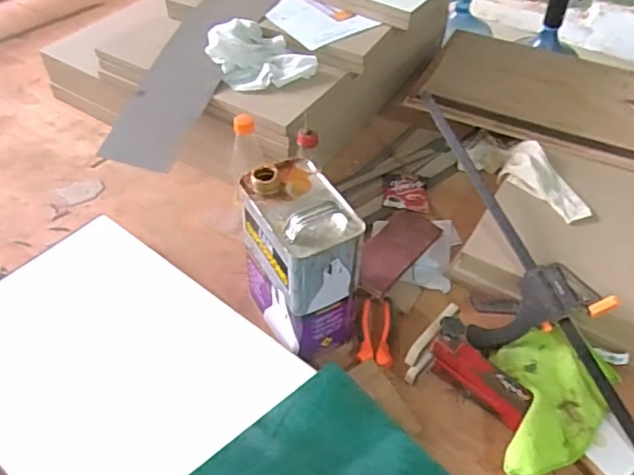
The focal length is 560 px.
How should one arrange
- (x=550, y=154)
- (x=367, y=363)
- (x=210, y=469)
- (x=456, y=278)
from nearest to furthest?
(x=210, y=469), (x=367, y=363), (x=456, y=278), (x=550, y=154)

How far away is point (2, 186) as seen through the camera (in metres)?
1.035

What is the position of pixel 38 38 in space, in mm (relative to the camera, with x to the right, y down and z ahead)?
(-683, -488, 1383)

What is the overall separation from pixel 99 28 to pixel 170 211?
412 millimetres

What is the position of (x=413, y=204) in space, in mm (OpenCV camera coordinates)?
(176, -61, 1032)

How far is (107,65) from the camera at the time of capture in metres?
1.034

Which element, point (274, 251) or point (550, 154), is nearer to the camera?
point (274, 251)

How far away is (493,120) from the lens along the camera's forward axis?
3.615 ft

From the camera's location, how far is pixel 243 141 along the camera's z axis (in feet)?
3.034

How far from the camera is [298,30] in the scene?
1.032 meters

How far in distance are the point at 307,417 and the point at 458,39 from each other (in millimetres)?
915

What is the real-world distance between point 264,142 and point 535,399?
558 millimetres

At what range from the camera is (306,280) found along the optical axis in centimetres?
69.1

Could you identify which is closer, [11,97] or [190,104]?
[190,104]

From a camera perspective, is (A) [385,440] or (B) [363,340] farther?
(B) [363,340]

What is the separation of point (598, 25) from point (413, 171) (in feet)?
6.364

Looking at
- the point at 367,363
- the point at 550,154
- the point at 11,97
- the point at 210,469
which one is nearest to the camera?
the point at 210,469

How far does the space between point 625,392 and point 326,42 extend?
0.731 metres

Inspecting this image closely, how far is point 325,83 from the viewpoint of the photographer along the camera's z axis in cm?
98.3

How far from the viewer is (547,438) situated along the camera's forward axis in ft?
2.302

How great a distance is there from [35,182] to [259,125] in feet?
1.541

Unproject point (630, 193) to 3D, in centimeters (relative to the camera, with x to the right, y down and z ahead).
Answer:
(53.3, -7.4, 96.1)

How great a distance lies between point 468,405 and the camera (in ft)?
2.563
